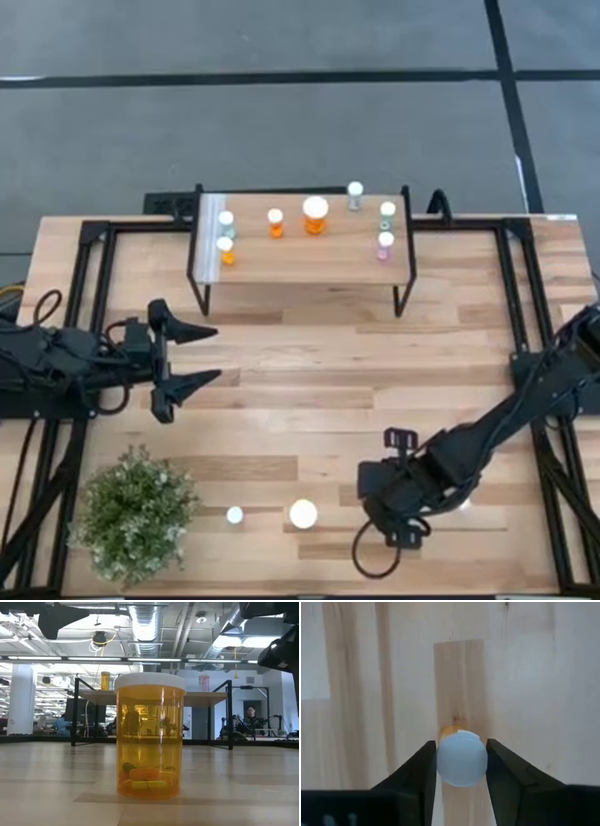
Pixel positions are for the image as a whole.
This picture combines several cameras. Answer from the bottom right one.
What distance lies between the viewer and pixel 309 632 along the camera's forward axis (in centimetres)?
15.9

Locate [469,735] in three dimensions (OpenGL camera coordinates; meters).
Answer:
(0.009, -0.010, -0.099)

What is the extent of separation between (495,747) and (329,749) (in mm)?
144

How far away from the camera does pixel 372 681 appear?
0.161m

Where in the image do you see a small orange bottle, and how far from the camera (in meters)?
(462, 758), 0.099 meters

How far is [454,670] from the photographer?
0.519 ft

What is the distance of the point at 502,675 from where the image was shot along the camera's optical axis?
0.517ft

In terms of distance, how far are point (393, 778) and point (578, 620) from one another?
167 mm

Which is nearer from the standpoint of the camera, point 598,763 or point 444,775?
point 444,775

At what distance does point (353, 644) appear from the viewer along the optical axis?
0.521 ft

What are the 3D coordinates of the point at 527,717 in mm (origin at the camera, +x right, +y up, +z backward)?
(59, -3, -160)

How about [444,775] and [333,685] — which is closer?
[444,775]

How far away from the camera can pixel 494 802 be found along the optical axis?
0.284 feet

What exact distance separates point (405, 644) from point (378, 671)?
0.031 metres

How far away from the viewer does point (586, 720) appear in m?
0.159

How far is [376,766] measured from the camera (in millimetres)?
167

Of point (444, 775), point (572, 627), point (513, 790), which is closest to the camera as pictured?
point (513, 790)

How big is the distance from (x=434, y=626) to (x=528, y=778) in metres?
0.131
